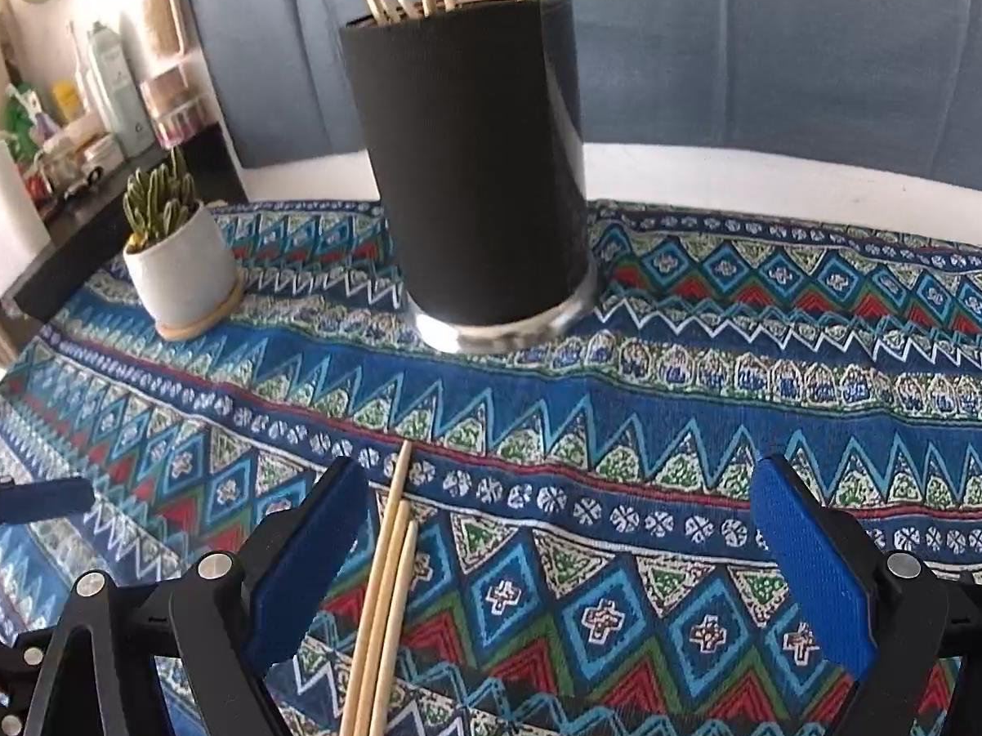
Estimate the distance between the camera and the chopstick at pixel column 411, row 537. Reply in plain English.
I'd say 17.8 cm.
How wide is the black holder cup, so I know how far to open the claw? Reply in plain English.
About 9.5 cm across.
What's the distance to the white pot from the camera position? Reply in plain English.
It's 26.4 cm away.
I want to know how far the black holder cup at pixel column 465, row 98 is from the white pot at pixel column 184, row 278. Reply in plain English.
roughly 23.4 cm
